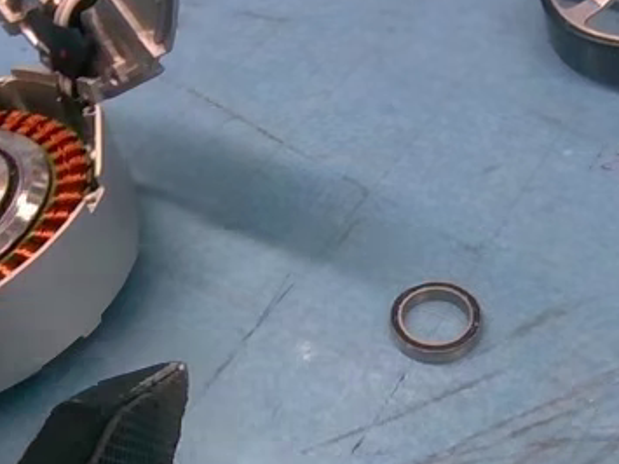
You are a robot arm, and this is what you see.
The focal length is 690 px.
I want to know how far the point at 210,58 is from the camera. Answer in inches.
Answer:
9.6in
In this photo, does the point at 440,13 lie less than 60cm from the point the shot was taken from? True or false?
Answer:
True
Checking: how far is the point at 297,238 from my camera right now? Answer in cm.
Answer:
18.0cm
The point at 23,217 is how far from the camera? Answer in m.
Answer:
0.162m
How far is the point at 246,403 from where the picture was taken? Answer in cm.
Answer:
14.8cm
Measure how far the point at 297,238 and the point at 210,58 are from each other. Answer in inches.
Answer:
3.7in
